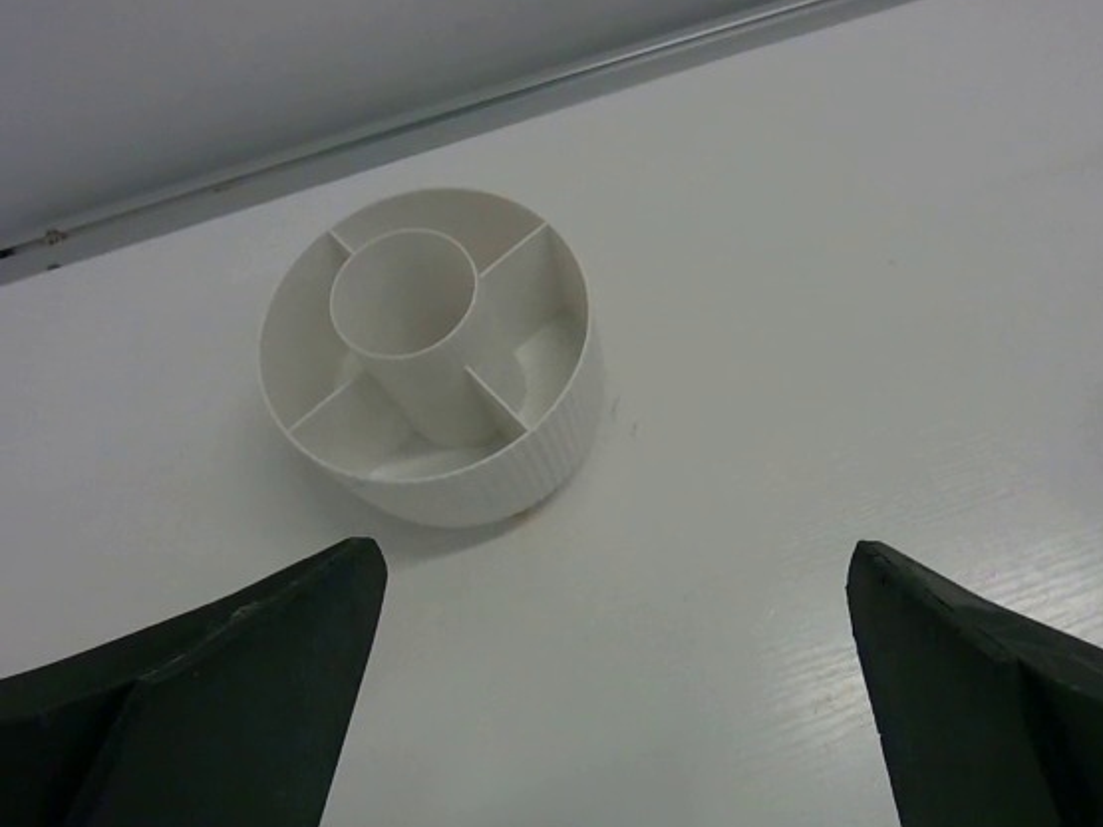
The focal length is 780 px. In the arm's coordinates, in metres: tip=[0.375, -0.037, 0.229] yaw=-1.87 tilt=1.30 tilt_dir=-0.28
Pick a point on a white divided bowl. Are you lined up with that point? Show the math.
White divided bowl: at (430, 350)
Going straight down, the gripper lands at: (661, 691)
Offset right in the picture ≈ -0.084 m
Offset up in the picture ≈ 0.115 m
Picture right, in the arm's axes = (cos(yaw), sin(yaw)) = (cos(-1.87), sin(-1.87)) = (-0.295, -0.956)
Picture up, in the arm's axes = (-sin(yaw), cos(yaw)) = (0.956, -0.295)
Move = offset right × picture right + offset up × picture up = -0.084 × (-0.295, -0.956) + 0.115 × (0.956, -0.295) = (0.135, 0.046) m
Goal = tip + move = (0.375, -0.037) + (0.135, 0.046) = (0.510, 0.009) m
Length of the move = √(0.135² + 0.046²) = 0.143 m
Lined up (within 0.02 m)? 0.143 ≥ 0.02, so no
